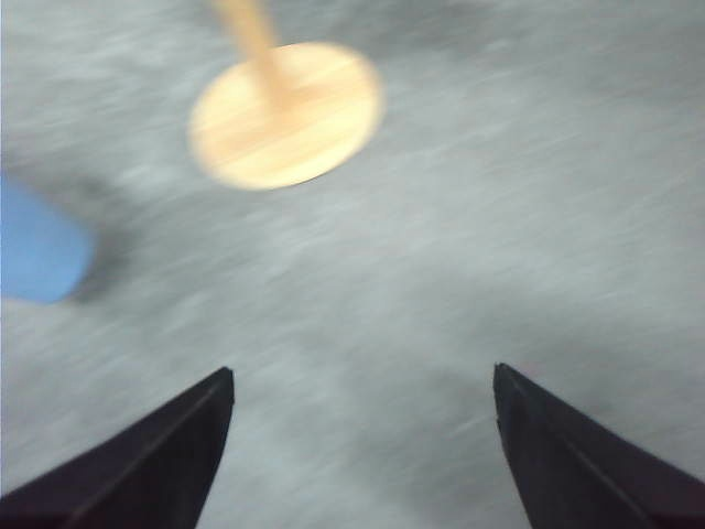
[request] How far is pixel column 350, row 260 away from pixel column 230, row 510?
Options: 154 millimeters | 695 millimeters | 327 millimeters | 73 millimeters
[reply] 154 millimeters
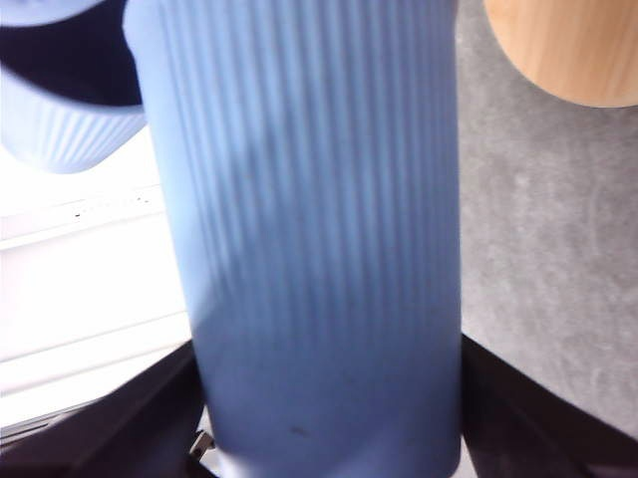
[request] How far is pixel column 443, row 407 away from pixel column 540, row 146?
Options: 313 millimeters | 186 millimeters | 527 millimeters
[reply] 186 millimeters
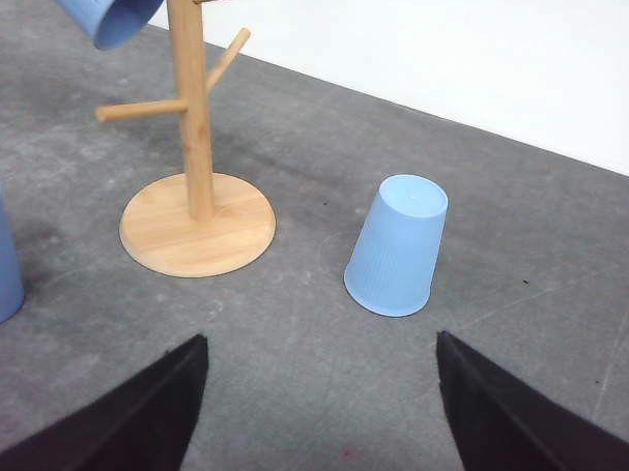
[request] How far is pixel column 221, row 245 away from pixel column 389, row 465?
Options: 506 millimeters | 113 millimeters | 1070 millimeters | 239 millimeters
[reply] 239 millimeters
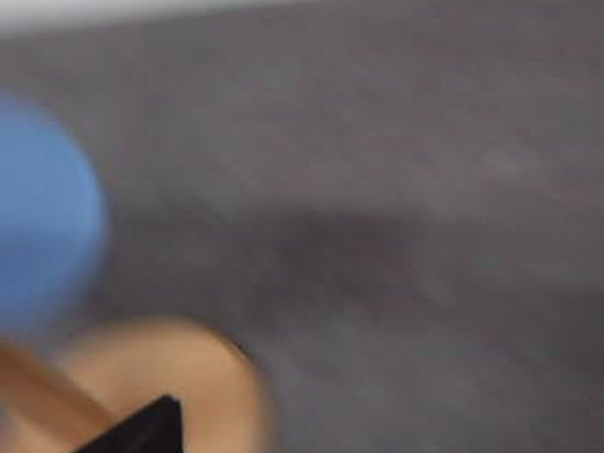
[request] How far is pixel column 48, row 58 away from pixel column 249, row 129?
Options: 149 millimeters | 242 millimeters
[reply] 242 millimeters
